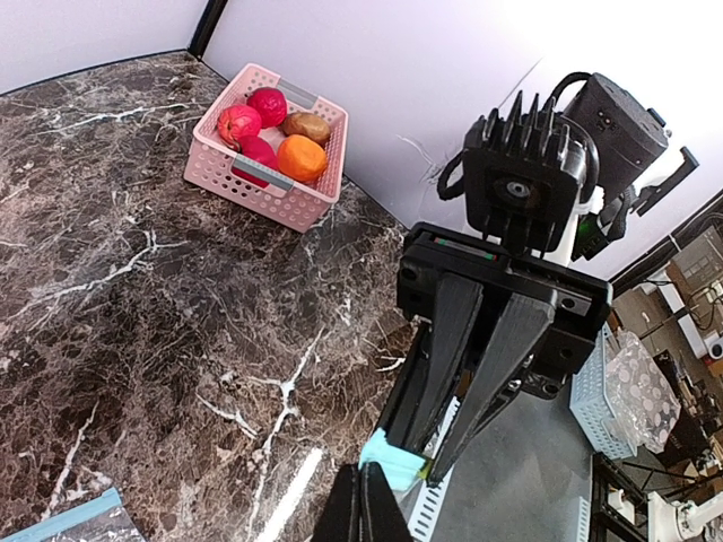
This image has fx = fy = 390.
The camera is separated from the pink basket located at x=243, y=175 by 18.6 inches.
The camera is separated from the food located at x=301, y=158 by 22.4 inches.
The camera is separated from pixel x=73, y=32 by 16.9 inches.
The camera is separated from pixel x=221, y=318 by 15.9 inches.
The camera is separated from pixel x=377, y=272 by 23.4 inches.
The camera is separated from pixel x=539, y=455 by 21.6 inches.
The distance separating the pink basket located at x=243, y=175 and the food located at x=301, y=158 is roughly 4.9 inches.
